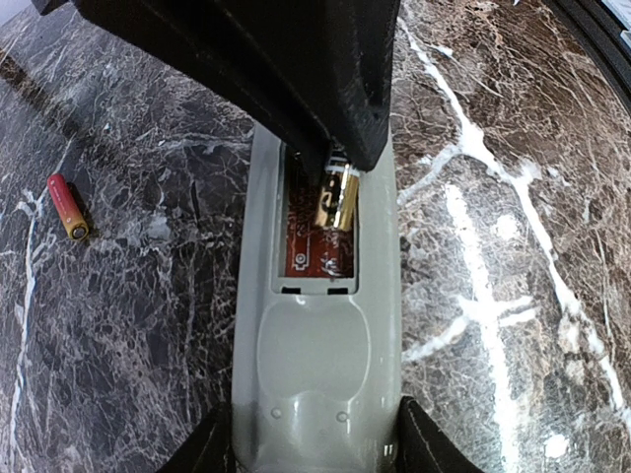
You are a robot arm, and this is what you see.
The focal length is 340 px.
Q1. how far left right up down to get on the small red cylindrical battery at (x=75, y=226)
Report lengths in meters. Return JSON. Count left and down as positive.
A1. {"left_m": 0.105, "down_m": -0.041}

Q2. Measure the gap from the fingertips to the gold-ended battery at (x=340, y=182). Report lengths in meters. Return JSON.
A2. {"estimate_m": 0.069}

Q3. How far forward must the end effector still travel before its fingertips draw even with the small red cylindrical battery at (x=75, y=226) in meters? Return JSON.
A3. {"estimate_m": 0.053}

